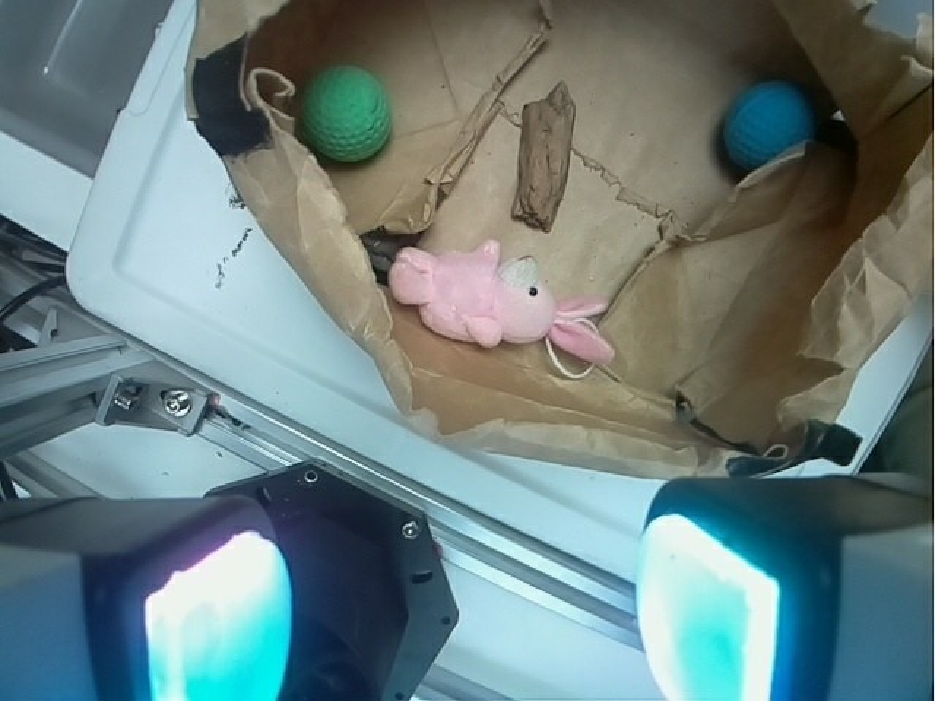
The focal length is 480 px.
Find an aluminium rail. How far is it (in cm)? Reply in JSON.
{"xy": [70, 415], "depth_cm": 20.6}
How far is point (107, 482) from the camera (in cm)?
29.0
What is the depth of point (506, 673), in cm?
28.2
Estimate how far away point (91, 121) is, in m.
0.30
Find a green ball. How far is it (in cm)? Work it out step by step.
Pixel: (346, 113)
Endpoints: (346, 66), (346, 162)
Span in the image = 162 - 66 = 96 px
Actual span ≈ 3.9 cm
Depth = focal length · actual span / span in the image = 480 · 3.9 / 96 = 19.5 cm
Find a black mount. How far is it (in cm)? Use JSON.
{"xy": [365, 584], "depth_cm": 22.5}
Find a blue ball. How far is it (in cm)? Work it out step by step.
Pixel: (767, 124)
Endpoints: (723, 144), (807, 98)
Span in the image = √((807 - 723)² + (144 - 98)²) = 96 px
Actual span ≈ 3.9 cm
Depth = focal length · actual span / span in the image = 480 · 3.9 / 96 = 19.5 cm
